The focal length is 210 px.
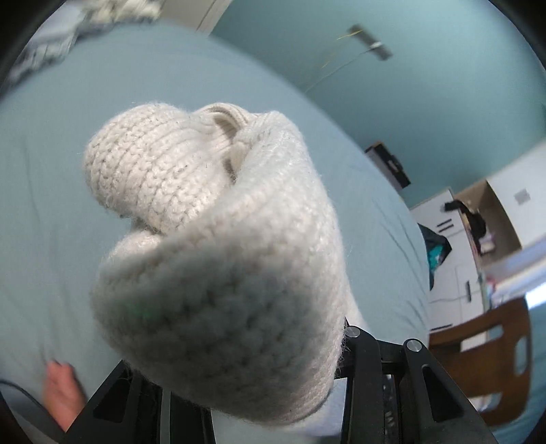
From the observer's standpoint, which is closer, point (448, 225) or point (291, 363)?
point (291, 363)

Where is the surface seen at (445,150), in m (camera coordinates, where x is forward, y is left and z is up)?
(1.091, -1.269, 0.629)

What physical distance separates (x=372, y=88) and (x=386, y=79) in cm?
12.5

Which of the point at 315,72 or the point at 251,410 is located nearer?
the point at 251,410

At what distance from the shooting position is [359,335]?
0.074 metres

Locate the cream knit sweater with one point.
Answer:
(218, 260)

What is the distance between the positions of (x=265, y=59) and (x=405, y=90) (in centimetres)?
93.3

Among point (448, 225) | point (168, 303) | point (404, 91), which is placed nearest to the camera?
point (168, 303)

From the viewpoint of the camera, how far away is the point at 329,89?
108.4 cm

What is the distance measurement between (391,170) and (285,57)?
3.487ft

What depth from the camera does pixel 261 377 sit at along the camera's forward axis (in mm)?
44

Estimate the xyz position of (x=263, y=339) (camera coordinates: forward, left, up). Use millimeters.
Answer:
(42, 3, -23)

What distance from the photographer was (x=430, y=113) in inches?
37.71

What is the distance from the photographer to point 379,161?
4.171 feet

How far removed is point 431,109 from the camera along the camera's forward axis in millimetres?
935

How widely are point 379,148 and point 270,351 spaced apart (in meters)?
1.502

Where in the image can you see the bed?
(51, 171)

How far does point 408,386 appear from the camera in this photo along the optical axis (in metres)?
0.048

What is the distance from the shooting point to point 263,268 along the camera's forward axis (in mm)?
41
